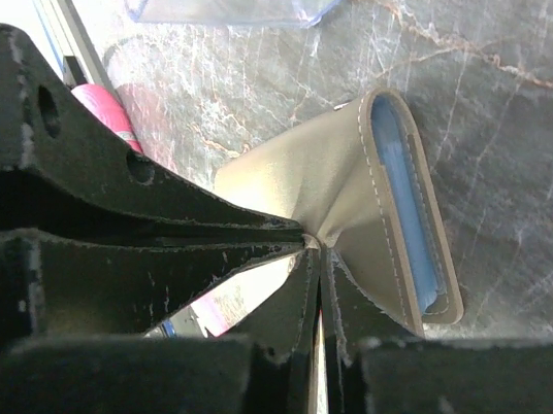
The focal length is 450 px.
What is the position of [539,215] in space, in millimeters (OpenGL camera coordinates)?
(64, -2, -102)

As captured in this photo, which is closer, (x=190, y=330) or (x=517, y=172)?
(x=517, y=172)

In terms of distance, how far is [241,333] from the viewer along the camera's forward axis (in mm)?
79

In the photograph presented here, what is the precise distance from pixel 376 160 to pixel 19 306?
9.3 centimetres

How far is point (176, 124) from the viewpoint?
283 millimetres

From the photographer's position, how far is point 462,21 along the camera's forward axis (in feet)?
0.36

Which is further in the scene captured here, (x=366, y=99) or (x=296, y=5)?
(x=296, y=5)

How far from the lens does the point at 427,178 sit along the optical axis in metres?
0.13

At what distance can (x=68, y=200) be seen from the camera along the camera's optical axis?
0.238 ft

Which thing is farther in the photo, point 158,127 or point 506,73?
point 158,127

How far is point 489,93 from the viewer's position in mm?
108

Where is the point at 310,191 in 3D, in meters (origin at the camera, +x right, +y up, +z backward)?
(0.012, 0.005, -0.150)

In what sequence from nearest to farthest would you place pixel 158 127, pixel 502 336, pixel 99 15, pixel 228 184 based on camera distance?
pixel 502 336 → pixel 228 184 → pixel 158 127 → pixel 99 15

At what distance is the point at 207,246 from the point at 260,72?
10.5 cm

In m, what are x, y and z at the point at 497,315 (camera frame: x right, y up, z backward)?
(0.061, -0.030, -0.117)

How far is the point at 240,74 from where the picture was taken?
0.685 feet

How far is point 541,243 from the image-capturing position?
0.339 feet

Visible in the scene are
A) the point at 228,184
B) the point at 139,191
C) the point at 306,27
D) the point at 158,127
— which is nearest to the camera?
the point at 139,191

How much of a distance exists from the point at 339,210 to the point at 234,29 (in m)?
0.11

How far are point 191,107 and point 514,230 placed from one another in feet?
0.65

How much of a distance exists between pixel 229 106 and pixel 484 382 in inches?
8.12

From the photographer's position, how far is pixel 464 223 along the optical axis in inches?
4.77

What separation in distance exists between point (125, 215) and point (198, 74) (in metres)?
0.17
